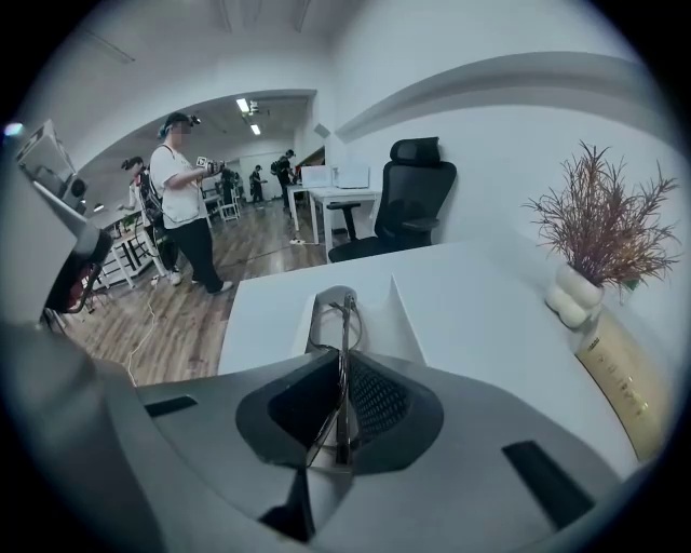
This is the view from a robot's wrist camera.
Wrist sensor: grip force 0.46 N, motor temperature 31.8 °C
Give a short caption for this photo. Gripper over a desk in a busy office
Please compare the spot at (332, 270) and the point at (404, 204) and say which is nearer to the camera. Looks like the spot at (332, 270).
Compared to the spot at (365, 259), how much farther from the lens is the spot at (269, 258), in centimetres? Roughly 165.3 cm farther from the camera.
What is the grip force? The grip force is 0.46 N.
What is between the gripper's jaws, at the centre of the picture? A pair of glasses
What's the depth to the spot at (270, 143), in centimetres? Depth: 380.6 cm.
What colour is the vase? The vase is white.
What distance is the spot at (374, 332) from the camera at, in centimetres? Estimated at 17.2 cm.
